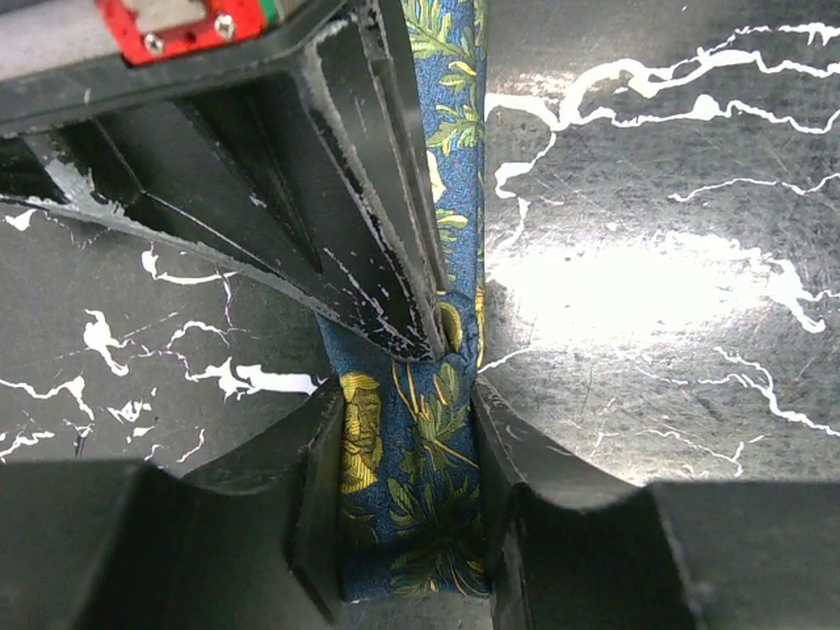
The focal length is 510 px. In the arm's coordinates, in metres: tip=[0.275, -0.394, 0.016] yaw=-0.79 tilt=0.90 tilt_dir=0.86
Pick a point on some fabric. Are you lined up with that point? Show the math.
Fabric: pixel (412, 532)
Where the gripper would land if lowered straight down: (415, 386)
Offset right in the picture ≈ 0.003 m
Offset up in the picture ≈ -0.030 m
Picture right, in the arm's axes = (cos(yaw), sin(yaw)) = (cos(-0.79), sin(-0.79)) = (0.704, -0.710)
Picture up, in the arm's axes = (-sin(yaw), cos(yaw)) = (0.710, 0.704)
Move = offset right × picture right + offset up × picture up = 0.003 × (0.704, -0.710) + (-0.030) × (0.710, 0.704) = (-0.019, -0.023) m
Goal = tip + move = (0.275, -0.394) + (-0.019, -0.023) = (0.256, -0.417) m
Length of the move = √((-0.019)² + (-0.023)²) = 0.030 m
Lined up (within 0.02 m)? 0.030 ≥ 0.02, so no
